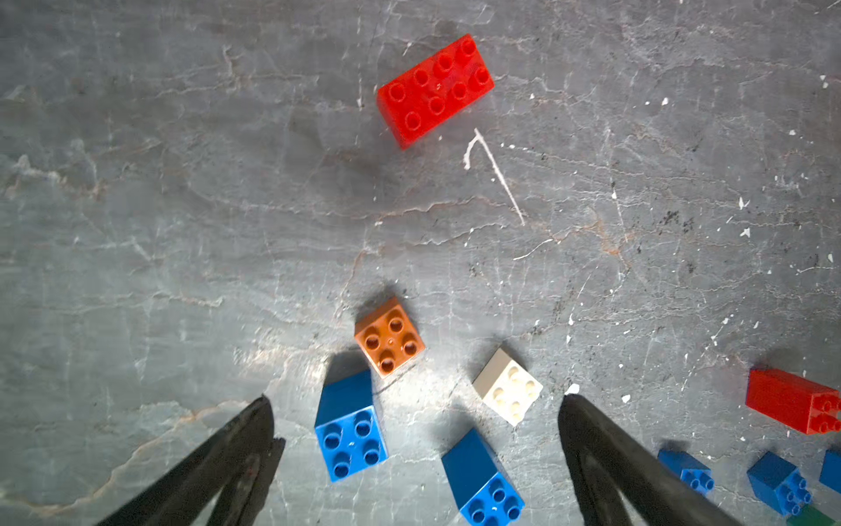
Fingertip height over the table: 0.10 meters
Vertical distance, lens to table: 0.19 meters
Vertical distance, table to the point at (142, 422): 0.00 meters
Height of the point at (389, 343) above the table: 0.02 meters
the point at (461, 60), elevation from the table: 0.02 meters
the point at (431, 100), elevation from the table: 0.02 meters
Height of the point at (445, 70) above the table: 0.02 meters
